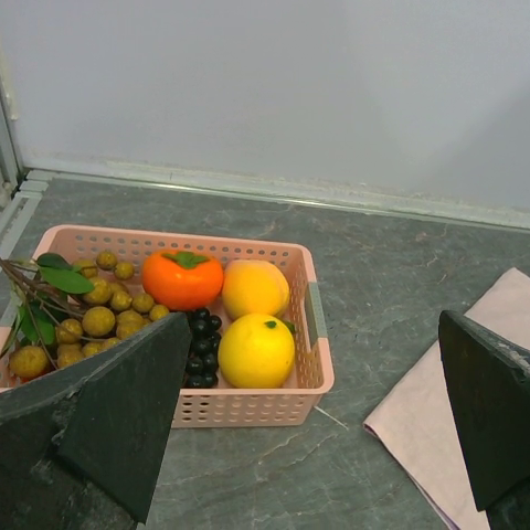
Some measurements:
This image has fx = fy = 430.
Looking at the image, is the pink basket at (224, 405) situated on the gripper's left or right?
left
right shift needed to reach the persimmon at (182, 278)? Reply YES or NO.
NO
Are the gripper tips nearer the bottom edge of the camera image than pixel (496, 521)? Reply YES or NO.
NO
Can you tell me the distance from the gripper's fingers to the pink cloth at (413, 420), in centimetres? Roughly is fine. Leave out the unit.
37
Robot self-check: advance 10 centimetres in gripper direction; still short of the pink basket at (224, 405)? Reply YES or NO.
NO
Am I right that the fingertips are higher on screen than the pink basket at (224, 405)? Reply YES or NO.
YES
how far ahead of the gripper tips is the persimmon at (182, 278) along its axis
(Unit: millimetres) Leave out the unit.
201
